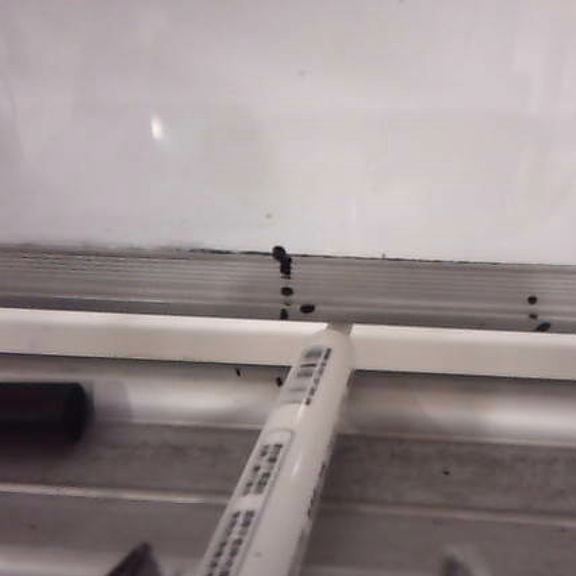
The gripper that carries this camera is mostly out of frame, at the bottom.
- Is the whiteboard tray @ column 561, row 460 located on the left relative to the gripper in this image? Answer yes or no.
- No
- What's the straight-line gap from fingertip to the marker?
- Looks like 11 mm.
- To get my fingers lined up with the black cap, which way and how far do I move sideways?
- Close to 73 mm left.
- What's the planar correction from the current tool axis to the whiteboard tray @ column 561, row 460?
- The gripper should go 57 mm right and 22 mm down.
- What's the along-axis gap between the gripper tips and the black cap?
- The black cap: 51 mm.
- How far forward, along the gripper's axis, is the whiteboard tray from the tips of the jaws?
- 46 mm along the approach axis.
